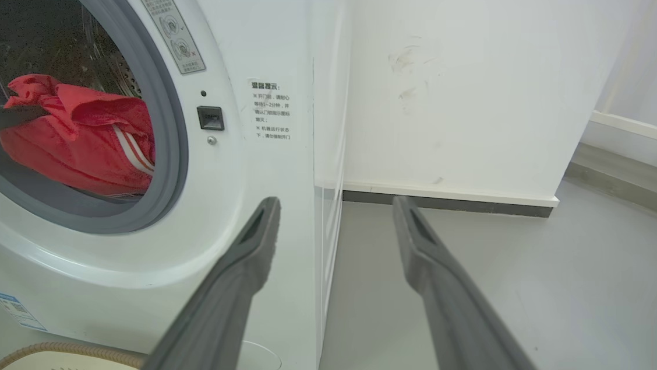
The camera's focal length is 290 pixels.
the clothes @ (78,145) distance from lens (inches)	13
the white wall @ (456,88) depth value (inches)	30
viewer distance to the point at (430,171) (inches)	36
line length the clothes @ (78,145) to the white wall @ (456,88) (inches)	32
depth of the point at (541,103) (inches)	30
depth of the point at (64,268) (inches)	16
the point at (290,245) range from camera (inches)	13
